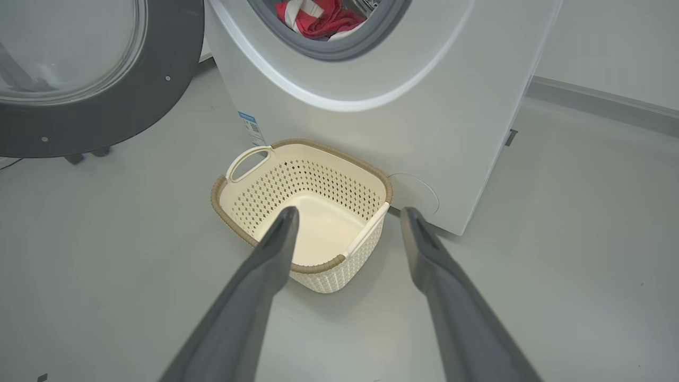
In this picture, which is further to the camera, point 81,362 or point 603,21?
point 603,21

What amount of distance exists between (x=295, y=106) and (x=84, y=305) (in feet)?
1.828

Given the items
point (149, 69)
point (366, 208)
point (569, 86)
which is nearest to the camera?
point (149, 69)

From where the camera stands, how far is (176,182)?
71.4 cm

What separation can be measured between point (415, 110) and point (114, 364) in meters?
0.618

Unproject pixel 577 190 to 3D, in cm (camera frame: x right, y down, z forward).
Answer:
(53.3, -4.8, 57.6)

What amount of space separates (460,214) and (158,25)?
571mm

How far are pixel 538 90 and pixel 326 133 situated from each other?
30.00 inches

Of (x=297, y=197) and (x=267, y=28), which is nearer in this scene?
(x=267, y=28)

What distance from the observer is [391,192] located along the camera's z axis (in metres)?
0.426

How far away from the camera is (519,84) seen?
28.1cm

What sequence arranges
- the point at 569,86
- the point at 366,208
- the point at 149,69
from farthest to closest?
the point at 569,86 > the point at 366,208 > the point at 149,69

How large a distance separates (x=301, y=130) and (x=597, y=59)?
0.790 meters

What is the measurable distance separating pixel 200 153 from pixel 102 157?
33.7 centimetres

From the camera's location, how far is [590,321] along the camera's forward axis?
0.408 meters

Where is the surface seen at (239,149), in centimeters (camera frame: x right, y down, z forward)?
(-30.1, -18.4, 78.4)

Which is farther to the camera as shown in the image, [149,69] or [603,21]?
[603,21]

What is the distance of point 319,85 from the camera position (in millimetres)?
455

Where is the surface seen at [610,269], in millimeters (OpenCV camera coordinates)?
(490, 105, 457)

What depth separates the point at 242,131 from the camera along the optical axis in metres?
0.843

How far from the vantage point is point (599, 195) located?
561mm

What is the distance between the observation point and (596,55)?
644 millimetres

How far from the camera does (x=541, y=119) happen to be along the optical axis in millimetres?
746
